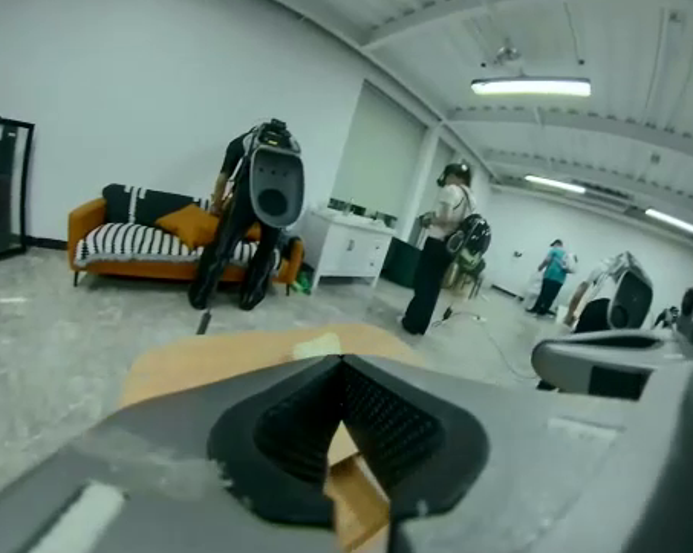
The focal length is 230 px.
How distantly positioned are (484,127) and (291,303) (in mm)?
3795

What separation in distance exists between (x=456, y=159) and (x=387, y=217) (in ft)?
6.17

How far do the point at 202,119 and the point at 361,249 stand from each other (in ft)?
6.76

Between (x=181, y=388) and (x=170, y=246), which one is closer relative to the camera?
(x=181, y=388)

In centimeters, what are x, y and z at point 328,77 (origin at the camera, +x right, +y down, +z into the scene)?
(-17.8, -213.8, 192.3)

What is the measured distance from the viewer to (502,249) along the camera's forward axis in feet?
14.57

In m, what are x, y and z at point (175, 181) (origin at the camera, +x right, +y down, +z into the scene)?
(-1.511, -0.796, 1.611)

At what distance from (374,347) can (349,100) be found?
2.64m

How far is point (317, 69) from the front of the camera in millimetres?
1818

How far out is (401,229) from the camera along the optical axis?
3.65 meters

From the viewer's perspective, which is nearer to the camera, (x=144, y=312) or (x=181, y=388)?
(x=181, y=388)

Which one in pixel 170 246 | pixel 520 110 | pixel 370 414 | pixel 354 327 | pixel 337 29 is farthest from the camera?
pixel 520 110

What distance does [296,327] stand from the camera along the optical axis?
1668 millimetres

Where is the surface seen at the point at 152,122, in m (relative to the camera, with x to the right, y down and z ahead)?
(-1.617, -1.216, 1.275)

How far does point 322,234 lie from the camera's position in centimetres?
226.7

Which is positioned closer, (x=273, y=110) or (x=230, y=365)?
(x=230, y=365)

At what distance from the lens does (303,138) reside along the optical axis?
2115 millimetres

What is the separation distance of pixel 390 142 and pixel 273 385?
3.46m

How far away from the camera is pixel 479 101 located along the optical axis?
234.3cm

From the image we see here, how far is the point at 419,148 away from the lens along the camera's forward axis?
10.672 feet

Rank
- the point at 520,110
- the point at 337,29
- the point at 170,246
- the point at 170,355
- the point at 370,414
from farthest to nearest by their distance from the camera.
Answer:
the point at 520,110
the point at 337,29
the point at 170,246
the point at 170,355
the point at 370,414

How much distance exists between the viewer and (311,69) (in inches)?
70.38

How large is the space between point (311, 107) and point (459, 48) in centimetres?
168.5
